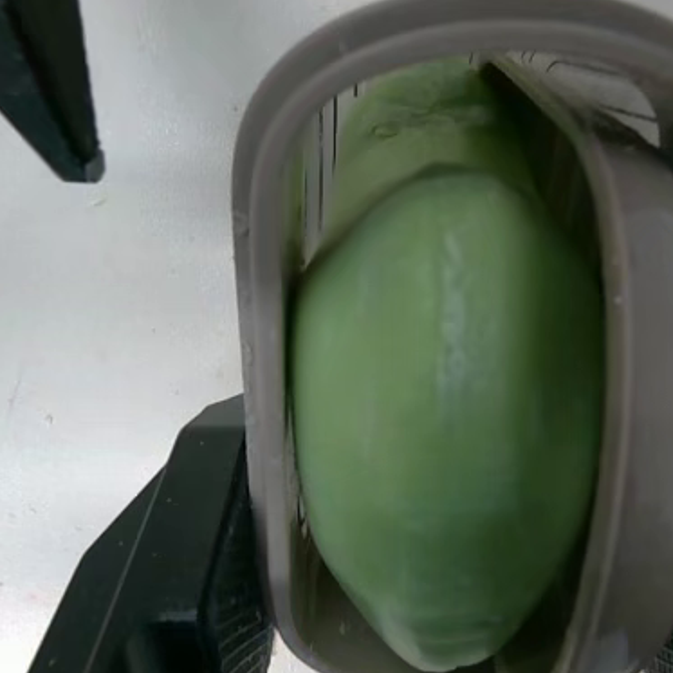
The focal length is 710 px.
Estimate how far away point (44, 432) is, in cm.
11.7
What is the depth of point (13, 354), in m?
0.112
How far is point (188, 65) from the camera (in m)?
0.102
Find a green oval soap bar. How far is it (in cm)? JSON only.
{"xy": [446, 377], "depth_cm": 5.5}
